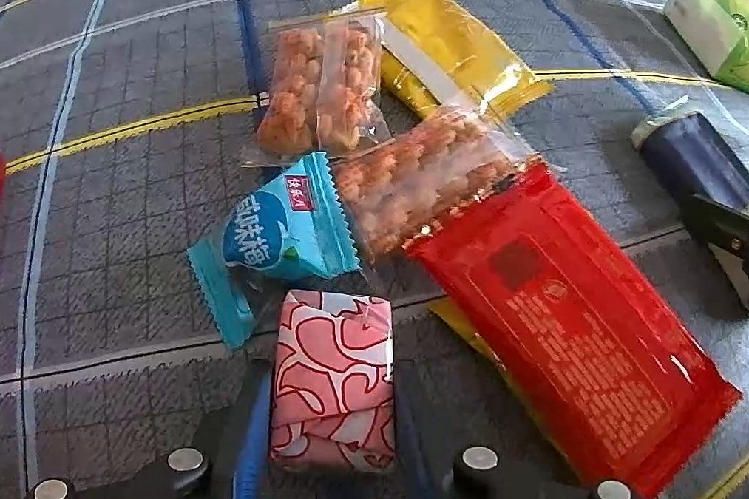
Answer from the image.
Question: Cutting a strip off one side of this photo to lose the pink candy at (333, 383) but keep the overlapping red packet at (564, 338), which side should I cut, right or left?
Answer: left

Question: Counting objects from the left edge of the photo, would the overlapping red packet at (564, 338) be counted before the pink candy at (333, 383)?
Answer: no

